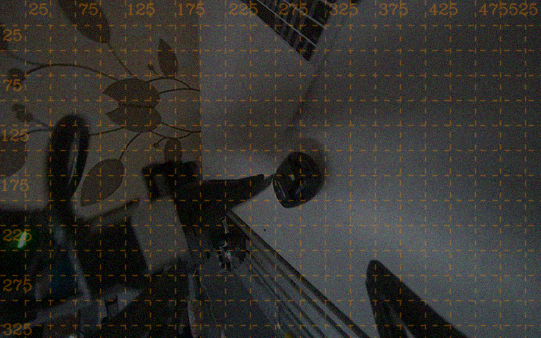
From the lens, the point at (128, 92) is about 0.579 m away.
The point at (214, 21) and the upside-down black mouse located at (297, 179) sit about 0.402 m from each other.
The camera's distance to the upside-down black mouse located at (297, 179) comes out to 0.222 m.
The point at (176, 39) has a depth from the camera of 0.628 m.
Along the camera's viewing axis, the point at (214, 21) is 0.418 m out.
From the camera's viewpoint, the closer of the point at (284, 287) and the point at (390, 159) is the point at (390, 159).
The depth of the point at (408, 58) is 0.147 m.
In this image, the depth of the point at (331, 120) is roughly 0.206 m.
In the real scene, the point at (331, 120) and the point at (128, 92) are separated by 0.649 m, point to point.
